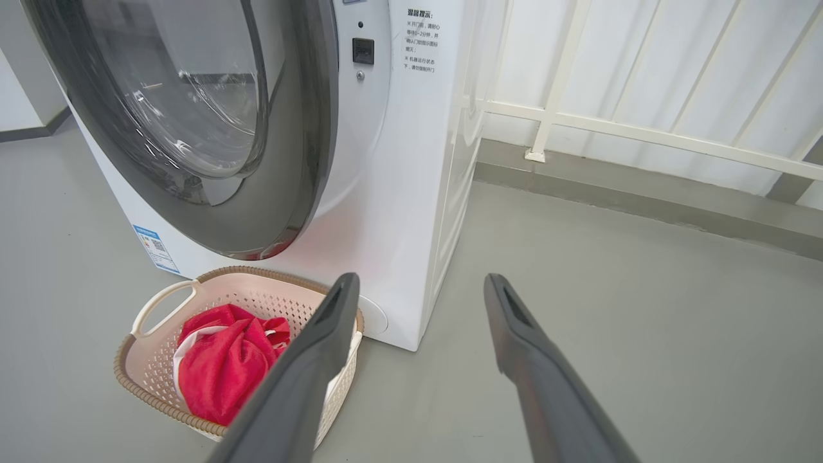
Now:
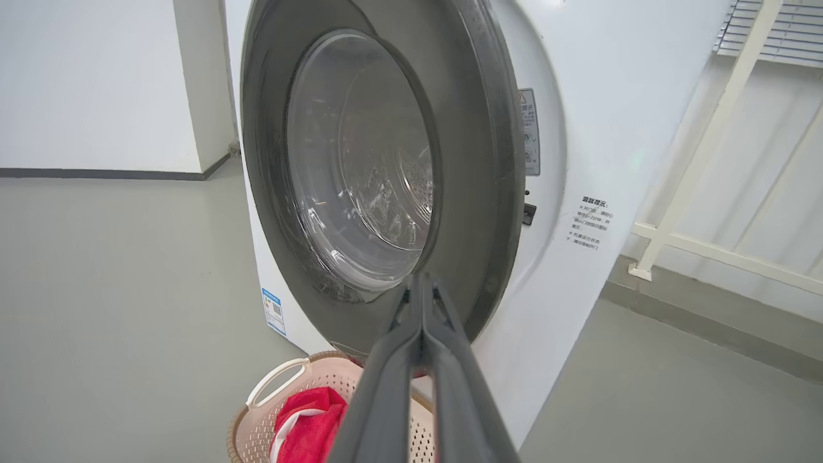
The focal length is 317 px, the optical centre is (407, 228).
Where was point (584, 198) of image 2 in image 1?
[409, 11]
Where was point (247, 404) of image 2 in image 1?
[132, 333]
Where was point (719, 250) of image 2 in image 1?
[598, 122]
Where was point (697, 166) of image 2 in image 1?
[575, 40]
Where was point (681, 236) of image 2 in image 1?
[566, 114]
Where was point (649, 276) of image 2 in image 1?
[543, 158]
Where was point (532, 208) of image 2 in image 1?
[369, 43]
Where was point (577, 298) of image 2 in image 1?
[428, 134]
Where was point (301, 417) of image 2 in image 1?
[201, 335]
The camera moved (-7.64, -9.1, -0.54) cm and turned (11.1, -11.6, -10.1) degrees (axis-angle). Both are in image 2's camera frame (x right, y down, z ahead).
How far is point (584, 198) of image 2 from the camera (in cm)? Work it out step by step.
Match in image 1: (409, 11)
Lens distortion: small
Without the rotation = (409, 11) rotated by (-11.1, 11.6, 10.1) degrees = (501, 95)
Disparity in y = 95 - 198 = -103 px
Pixels from centre = 95 - 228 = -133 px
Depth = (focal length * move down - pixels from centre * move ahead) / disparity = (317 * (-9.1) - (-133) * (-0.54)) / (-103) = (-2884.7 - 71.82) / (-103) = -2956.52 / (-103) = 28.7 cm
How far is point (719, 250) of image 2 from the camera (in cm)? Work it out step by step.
Match in image 1: (598, 122)
Lens distortion: too large to triangulate
Depth ~ 87.3 cm
